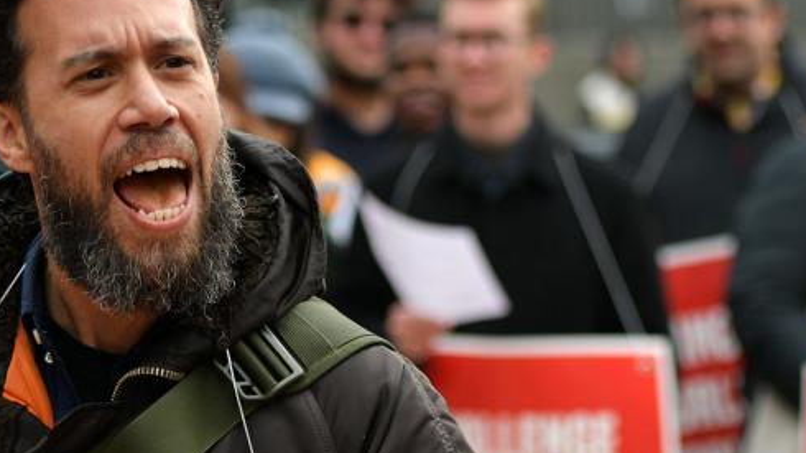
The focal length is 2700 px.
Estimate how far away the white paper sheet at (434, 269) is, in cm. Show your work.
Endpoints: (372, 194), (443, 328)
Actual span: about 35.0 cm
Apparent span = sqrt((443 - 372)^2 + (328 - 194)^2) = 152 px
Distance = focal length * actual span / apparent span = 2700 * 35.0 / 152 = 621.7 cm
